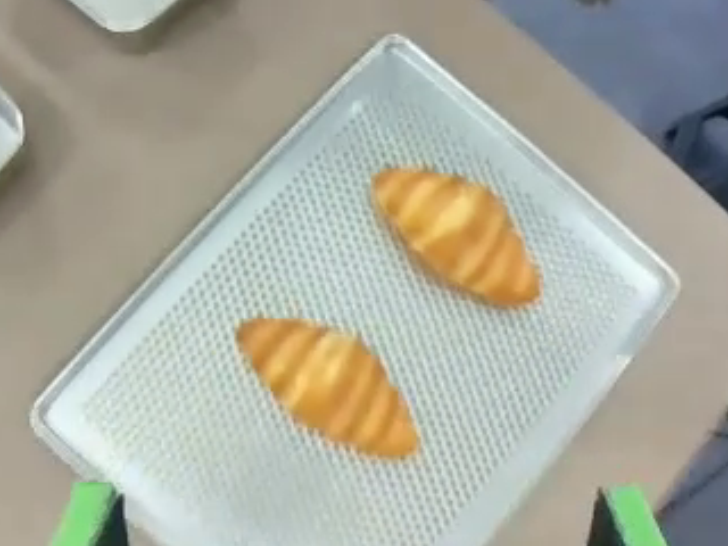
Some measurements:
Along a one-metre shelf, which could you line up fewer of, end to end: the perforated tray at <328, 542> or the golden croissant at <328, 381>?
the perforated tray
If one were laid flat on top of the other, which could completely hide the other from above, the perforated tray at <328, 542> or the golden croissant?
the perforated tray
